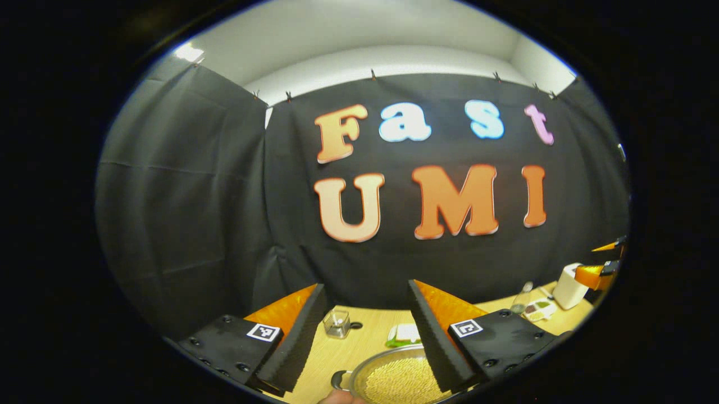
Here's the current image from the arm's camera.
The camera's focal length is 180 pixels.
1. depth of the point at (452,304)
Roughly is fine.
Along the camera's viewing axis, the point at (452,304) is 0.07 meters out.
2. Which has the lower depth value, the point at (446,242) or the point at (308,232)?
Looking at the point at (446,242) and the point at (308,232), the camera sits closer to the point at (446,242).
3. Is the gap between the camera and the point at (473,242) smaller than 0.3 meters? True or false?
false
